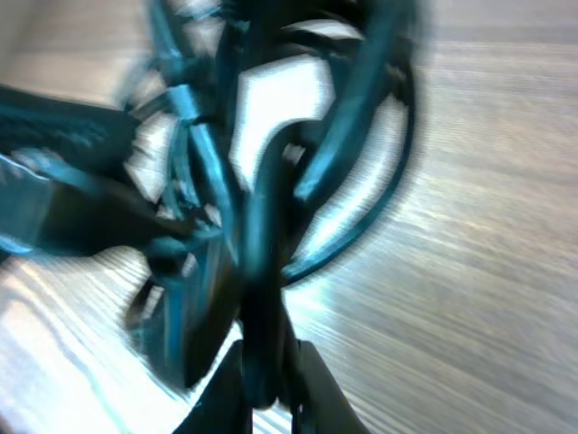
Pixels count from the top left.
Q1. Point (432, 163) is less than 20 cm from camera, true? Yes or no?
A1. no

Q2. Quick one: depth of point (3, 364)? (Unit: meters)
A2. 0.448 m

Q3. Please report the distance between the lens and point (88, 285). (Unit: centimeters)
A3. 42.0 cm

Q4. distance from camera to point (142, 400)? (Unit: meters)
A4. 0.347 m

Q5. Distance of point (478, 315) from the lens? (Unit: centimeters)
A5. 25.2 cm

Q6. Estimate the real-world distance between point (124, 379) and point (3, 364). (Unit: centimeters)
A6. 20.4 cm

